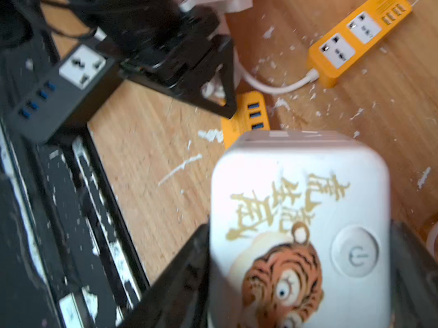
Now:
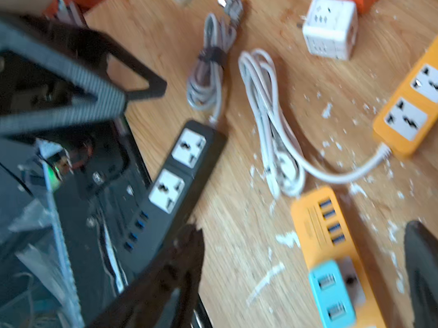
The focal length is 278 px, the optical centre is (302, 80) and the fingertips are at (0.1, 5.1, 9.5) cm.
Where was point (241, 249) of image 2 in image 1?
[159, 137]
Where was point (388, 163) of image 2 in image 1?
[313, 87]
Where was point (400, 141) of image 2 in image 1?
[329, 67]
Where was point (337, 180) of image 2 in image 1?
[268, 91]
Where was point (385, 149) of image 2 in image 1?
[314, 74]
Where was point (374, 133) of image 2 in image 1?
[308, 58]
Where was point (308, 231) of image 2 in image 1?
[233, 126]
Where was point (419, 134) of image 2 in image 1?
[345, 65]
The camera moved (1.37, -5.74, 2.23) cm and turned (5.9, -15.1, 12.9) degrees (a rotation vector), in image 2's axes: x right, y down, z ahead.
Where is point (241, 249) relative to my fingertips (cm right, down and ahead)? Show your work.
Same point in image 1: (159, 137)
Lens distortion: small, but non-square pixels can throw off triangulation
Depth: about 30.9 cm
Right of the camera: about -6.8 cm
Down from the camera: about 17.6 cm
Offset = (right, down, depth) - fingertips = (-6.8, 17.6, 30.9) - (0.1, 5.1, 9.5) = (-6.9, 12.5, 21.4) cm
If I closed now, would that point be between the fingertips? no
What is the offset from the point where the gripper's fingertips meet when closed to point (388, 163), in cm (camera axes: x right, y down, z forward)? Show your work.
Same point in image 1: (313, 87)
Lens distortion: small, but non-square pixels can throw off triangulation
Depth: about 31.3 cm
Right of the camera: about 9.7 cm
Down from the camera: about 8.8 cm
Offset = (right, down, depth) - fingertips = (9.7, 8.8, 31.3) - (0.1, 5.1, 9.5) = (9.6, 3.7, 21.8) cm
If I closed now, would that point be between the fingertips? no
